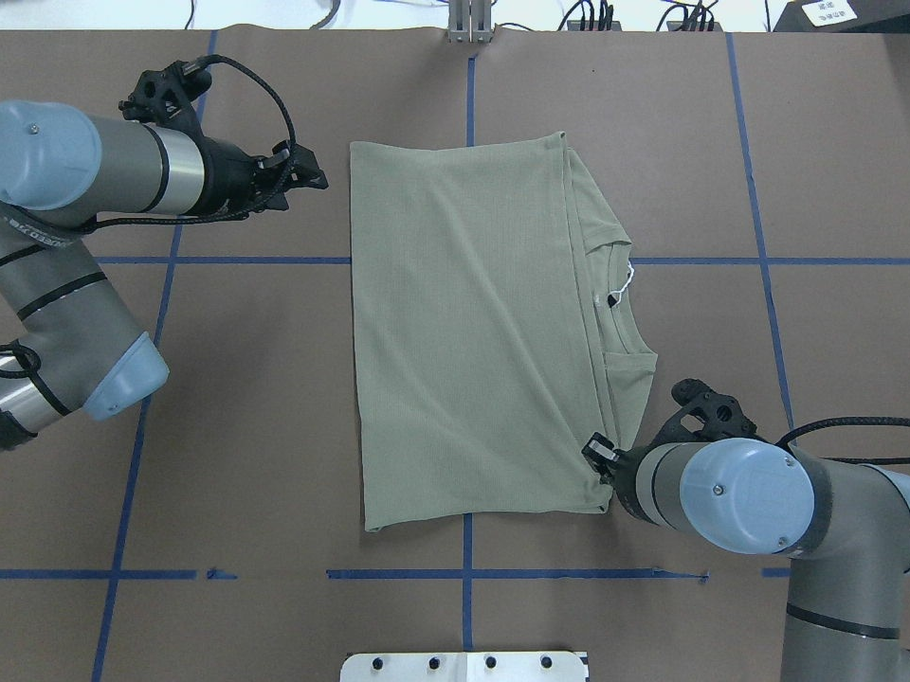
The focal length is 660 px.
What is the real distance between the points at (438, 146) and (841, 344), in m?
0.611
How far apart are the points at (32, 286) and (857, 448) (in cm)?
88.9
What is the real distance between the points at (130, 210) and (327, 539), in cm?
41.7
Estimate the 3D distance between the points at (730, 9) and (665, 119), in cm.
39.0
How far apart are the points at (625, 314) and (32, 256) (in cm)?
64.1
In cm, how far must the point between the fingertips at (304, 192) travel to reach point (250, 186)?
13.2
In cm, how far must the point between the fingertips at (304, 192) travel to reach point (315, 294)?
16.2
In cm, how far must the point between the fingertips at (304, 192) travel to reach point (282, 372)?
23.0
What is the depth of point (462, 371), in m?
0.829
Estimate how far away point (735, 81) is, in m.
1.015
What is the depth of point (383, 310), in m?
0.856
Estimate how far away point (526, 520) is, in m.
0.779
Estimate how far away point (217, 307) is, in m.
0.868
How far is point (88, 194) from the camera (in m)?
0.497
